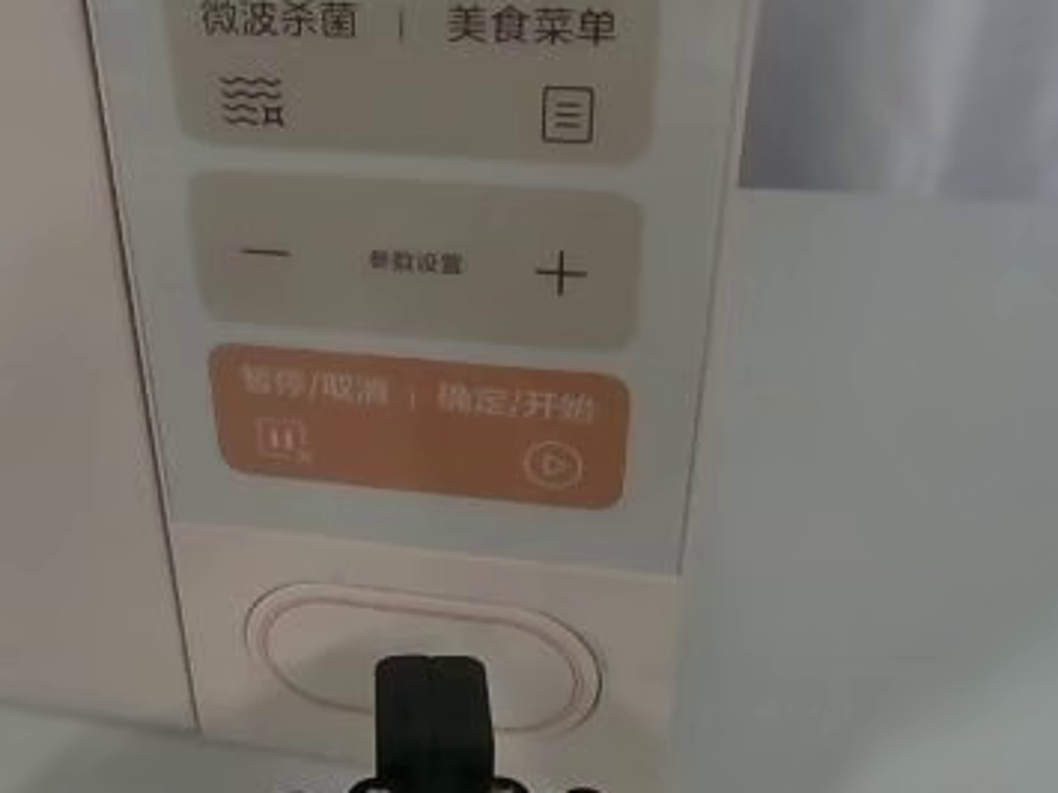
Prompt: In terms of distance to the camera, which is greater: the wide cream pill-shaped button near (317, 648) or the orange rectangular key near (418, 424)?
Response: The more distant is the wide cream pill-shaped button.

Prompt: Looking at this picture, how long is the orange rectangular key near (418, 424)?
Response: Around 5.9 cm long.

